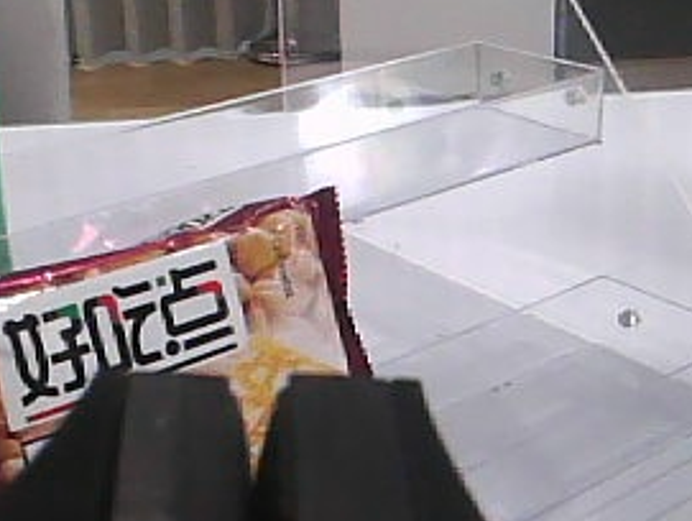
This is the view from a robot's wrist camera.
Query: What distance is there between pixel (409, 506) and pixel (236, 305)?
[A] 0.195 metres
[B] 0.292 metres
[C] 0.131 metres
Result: B
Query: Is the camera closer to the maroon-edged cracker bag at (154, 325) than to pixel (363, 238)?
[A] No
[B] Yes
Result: B
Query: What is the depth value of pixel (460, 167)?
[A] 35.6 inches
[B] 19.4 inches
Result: B
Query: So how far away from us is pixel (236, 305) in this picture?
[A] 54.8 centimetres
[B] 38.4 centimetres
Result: B
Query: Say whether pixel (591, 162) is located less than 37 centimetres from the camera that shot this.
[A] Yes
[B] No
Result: B
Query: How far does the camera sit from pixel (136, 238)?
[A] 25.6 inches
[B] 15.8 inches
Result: B
